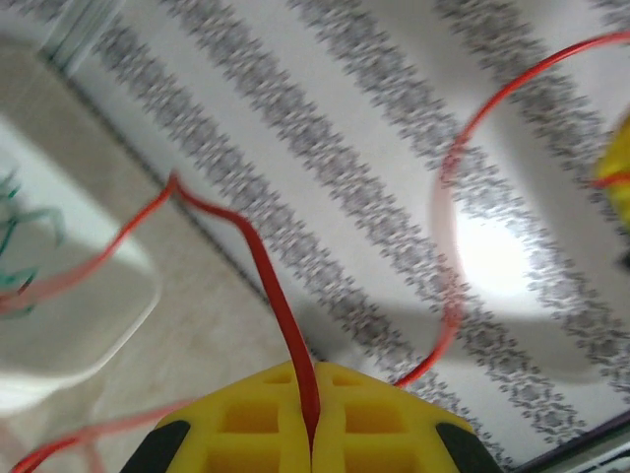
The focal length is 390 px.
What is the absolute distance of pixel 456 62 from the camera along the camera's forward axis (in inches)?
20.24

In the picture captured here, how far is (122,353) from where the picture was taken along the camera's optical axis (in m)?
0.34

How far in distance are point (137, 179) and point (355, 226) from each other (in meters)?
0.32

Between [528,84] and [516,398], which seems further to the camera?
[516,398]

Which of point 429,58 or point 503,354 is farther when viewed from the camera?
point 503,354

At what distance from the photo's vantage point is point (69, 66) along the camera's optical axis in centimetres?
60.6

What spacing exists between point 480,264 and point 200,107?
0.49 m

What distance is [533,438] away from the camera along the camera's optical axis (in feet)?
2.08

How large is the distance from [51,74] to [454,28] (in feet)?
1.83

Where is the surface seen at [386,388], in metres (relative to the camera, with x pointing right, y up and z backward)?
(0.015, -0.029, -0.076)

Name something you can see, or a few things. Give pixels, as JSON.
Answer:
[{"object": "red cable", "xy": [264, 271]}]

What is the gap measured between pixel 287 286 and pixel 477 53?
0.43 metres

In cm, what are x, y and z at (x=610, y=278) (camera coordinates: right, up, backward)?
(43.4, -5.5, -54.9)

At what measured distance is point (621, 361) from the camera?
578 mm

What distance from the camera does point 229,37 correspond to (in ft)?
1.84

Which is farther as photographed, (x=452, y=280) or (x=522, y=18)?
(x=452, y=280)

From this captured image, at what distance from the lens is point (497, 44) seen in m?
0.50

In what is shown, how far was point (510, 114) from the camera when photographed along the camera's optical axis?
0.52 m
